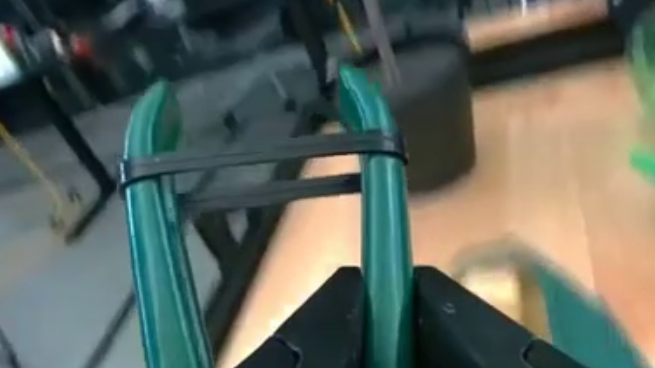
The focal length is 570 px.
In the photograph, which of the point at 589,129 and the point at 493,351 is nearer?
the point at 493,351

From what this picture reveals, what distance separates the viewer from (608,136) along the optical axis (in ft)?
1.364

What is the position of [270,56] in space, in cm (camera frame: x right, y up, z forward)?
(-32.5, 72.8, 324.6)

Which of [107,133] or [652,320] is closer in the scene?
[652,320]

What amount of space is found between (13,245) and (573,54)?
115.81 inches

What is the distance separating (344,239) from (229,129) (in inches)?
97.84

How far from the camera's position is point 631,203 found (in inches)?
13.99

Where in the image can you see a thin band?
(265,159)

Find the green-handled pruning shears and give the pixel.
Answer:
[368,204]

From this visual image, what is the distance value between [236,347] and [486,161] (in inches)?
9.43

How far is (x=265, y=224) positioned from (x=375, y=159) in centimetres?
37.3

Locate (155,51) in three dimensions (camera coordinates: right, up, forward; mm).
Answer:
(-1096, 845, 3613)

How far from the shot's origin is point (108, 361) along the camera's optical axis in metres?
1.784

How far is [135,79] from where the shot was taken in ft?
12.323

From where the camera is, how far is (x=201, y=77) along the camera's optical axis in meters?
3.679

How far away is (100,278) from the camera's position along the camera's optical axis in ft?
7.315

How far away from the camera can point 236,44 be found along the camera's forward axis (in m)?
2.980

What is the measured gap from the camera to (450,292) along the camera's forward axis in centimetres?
9.1

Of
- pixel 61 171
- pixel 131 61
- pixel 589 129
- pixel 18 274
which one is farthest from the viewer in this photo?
pixel 131 61
